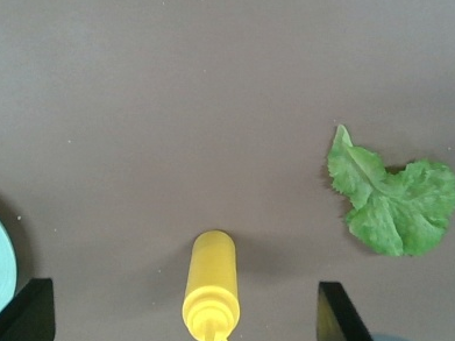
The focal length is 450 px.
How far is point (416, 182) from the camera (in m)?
0.483
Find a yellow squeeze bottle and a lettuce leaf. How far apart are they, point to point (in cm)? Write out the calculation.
Yellow squeeze bottle: pixel (210, 305), depth ≈ 36.1 cm
Lettuce leaf: pixel (400, 213), depth ≈ 48.9 cm
Gap across the image ≈ 21.1 cm
Depth gap = 48.9 - 36.1 = 12.8 cm
Total distance = √(gap across the image² + depth gap²) = √(21.1² + 12.8²) = 24.7 cm
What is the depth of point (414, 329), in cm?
52.1
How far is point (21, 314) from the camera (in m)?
0.125
